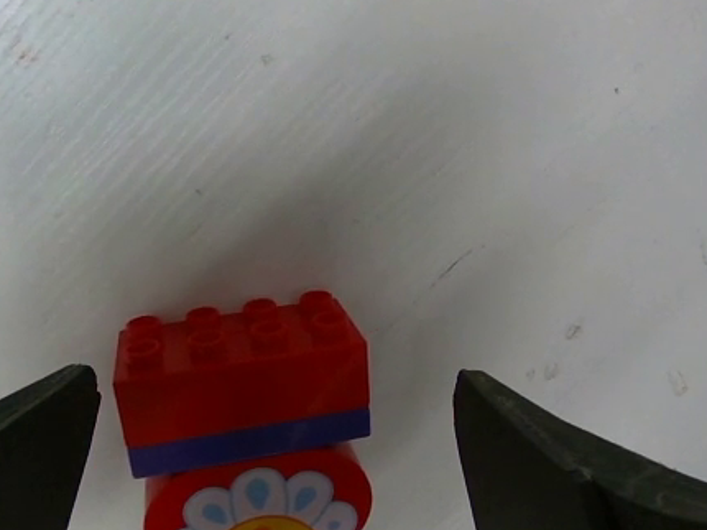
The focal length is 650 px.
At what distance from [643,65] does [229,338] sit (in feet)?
0.464

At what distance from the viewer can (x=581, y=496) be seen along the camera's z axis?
0.272 ft

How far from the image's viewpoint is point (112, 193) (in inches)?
6.49

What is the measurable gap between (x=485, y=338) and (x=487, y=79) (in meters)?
0.079

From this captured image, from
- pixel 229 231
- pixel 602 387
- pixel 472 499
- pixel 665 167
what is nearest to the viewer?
pixel 472 499

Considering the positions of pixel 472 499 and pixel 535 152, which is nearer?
pixel 472 499

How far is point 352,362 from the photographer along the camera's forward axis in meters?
0.166

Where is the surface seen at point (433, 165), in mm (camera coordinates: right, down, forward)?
(22, -28, 188)

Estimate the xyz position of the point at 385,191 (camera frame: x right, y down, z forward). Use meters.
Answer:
(0.009, -0.020, 0.186)

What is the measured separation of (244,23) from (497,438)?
114 millimetres

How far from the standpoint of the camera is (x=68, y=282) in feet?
0.552

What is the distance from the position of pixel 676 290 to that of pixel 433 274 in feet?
0.293

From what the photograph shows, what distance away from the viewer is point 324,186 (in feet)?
0.592

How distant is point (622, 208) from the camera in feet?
0.689

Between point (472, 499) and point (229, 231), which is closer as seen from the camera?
point (472, 499)

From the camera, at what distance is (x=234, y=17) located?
0.161 metres

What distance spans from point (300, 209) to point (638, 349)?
0.132 metres

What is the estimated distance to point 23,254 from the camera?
0.163 meters

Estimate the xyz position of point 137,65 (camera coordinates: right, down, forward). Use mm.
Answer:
(-53, -49, 157)

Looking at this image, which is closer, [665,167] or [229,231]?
[229,231]

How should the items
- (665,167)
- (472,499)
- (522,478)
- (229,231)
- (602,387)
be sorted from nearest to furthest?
(522,478), (472,499), (229,231), (665,167), (602,387)

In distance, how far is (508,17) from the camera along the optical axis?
0.180 metres

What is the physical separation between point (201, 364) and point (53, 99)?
7.4cm
